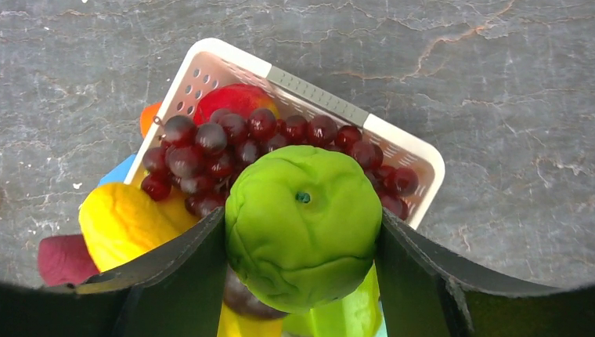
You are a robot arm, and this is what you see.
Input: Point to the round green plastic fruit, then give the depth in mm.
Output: x=305, y=222, 115 mm
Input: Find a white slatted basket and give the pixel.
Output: x=320, y=99
